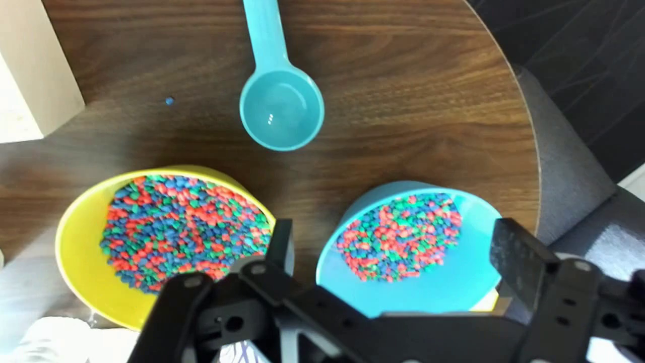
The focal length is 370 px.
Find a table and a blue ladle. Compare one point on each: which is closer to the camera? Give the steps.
Table: at (428, 101), depth ≈ 31.5 cm
Blue ladle: at (282, 110), depth ≈ 28.6 cm
Depths: 28.6 < 31.5
Closer to the camera: blue ladle
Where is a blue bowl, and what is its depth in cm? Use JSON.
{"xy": [449, 285], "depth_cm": 37.9}
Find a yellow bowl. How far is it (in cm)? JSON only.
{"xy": [80, 246], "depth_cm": 28.5}
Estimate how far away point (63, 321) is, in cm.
39.0
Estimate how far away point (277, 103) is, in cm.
28.5
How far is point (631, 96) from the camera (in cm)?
154.0
